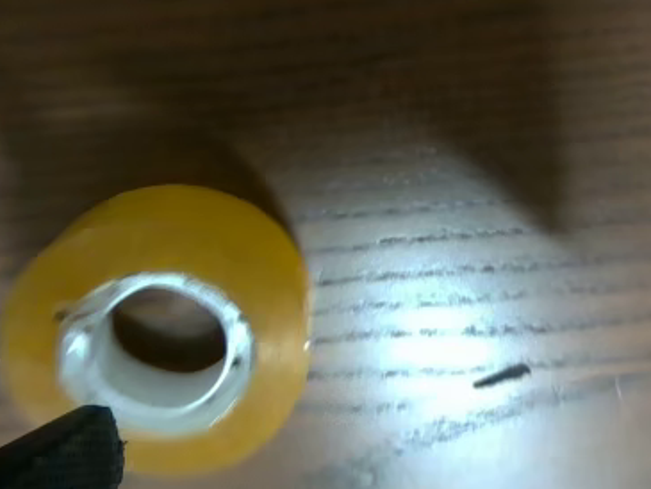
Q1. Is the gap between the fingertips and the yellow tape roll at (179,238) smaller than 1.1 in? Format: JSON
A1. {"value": false}

